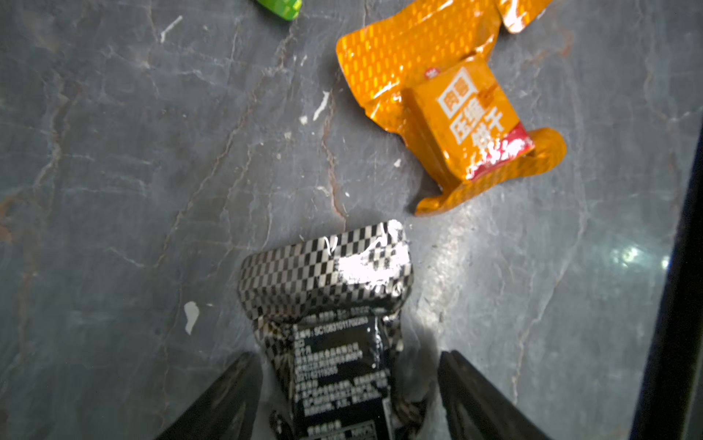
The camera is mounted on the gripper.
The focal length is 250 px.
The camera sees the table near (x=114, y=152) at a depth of 4.0 inches.
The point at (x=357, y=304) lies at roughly 3.4 inches from the camera.
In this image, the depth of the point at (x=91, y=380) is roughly 3.7 inches.
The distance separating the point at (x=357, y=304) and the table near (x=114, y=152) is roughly 4.6 inches.
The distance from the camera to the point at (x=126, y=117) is 4.1 inches.
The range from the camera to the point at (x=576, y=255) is 4.4 inches.
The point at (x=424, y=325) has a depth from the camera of 4.1 inches.
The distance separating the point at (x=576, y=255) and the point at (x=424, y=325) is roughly 3.0 inches.
